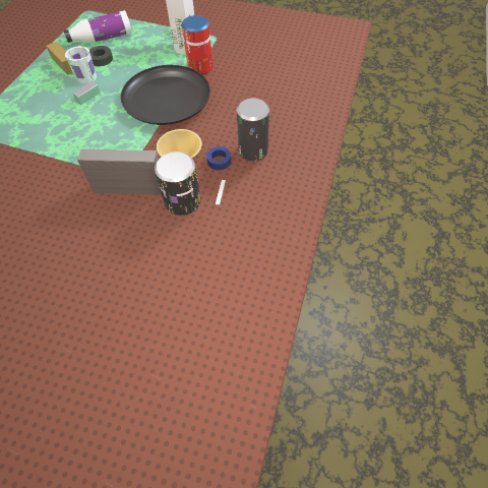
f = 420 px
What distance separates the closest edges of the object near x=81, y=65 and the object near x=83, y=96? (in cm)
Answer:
2.9 cm
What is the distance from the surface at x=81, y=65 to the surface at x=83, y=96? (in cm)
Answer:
7.8 cm
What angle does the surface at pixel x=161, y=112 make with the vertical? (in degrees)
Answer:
90°
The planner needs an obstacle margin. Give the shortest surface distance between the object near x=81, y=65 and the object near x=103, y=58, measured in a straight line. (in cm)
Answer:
2.3 cm
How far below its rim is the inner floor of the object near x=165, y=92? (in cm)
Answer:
1.9 cm
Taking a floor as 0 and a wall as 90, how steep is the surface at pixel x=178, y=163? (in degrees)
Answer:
0°
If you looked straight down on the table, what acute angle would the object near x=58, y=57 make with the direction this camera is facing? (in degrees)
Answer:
37°
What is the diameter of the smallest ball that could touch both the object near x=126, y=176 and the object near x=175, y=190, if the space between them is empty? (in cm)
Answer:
0.9 cm
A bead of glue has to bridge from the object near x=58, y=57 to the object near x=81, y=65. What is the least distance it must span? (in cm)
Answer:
1.3 cm
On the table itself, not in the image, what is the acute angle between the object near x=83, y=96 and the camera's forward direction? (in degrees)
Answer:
43°
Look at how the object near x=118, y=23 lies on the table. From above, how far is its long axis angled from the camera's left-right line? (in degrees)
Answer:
23°
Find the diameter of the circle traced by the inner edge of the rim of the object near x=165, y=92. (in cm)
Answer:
21.1 cm
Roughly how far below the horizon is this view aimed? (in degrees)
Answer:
58°
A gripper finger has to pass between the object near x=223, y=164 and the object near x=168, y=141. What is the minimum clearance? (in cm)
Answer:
2.0 cm
